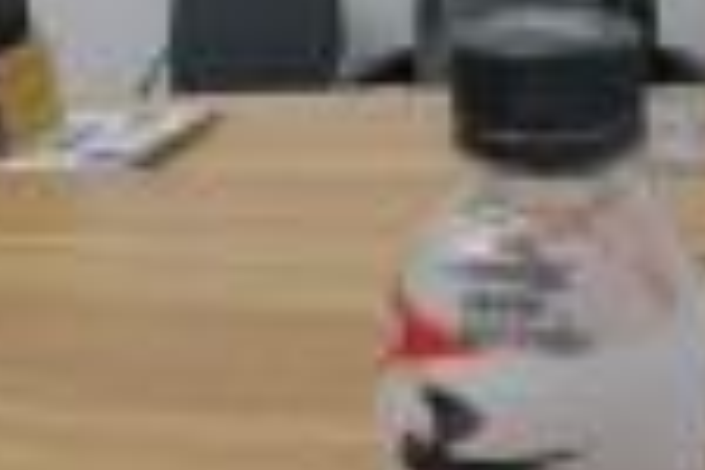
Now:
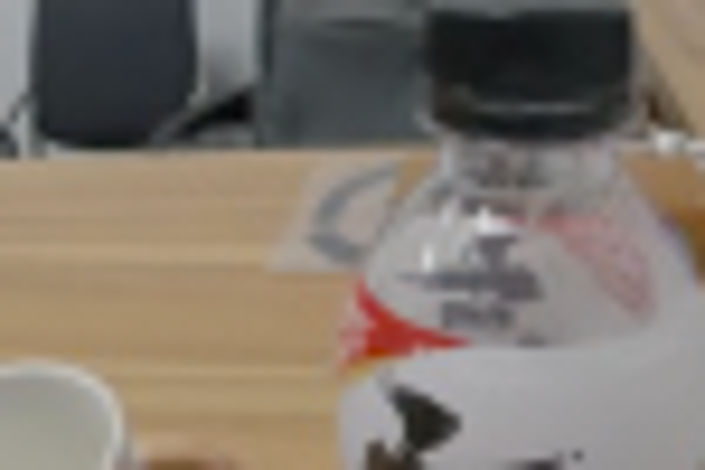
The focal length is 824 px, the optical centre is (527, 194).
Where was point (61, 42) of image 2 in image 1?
[205, 6]
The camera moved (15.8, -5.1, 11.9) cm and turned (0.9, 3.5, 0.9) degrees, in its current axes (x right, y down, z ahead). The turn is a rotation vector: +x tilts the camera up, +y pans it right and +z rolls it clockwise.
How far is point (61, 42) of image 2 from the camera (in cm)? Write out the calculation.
In image 1: (205, 6)
Lens distortion: too large to triangulate
Depth ~ 142.3 cm
